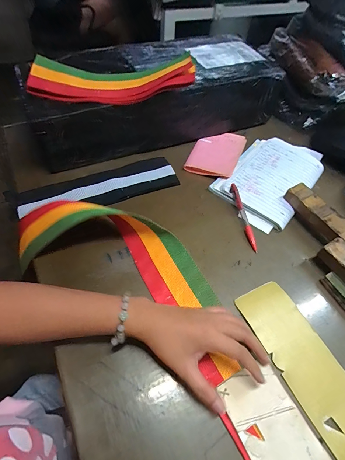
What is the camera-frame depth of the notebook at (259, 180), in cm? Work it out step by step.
Edges: (317, 151), (254, 227)
True span across the line of sight ≈ 19.2 cm
Apparent span = √((317 − 254)² + (227 − 151)²) = 99 px
Focal length ≈ 260 px
Depth = focal length × true span ÷ apparent span = 260 × 19.2 ÷ 99 = 50.4 cm
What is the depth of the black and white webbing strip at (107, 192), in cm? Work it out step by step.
Edges: (17, 211), (173, 169)
True span across the line of sight ≈ 29.8 cm
Apparent span = √((173 − 17)² + (211 − 169)²) = 162 px
Depth = focal length × true span ÷ apparent span = 260 × 29.8 ÷ 162 = 47.8 cm
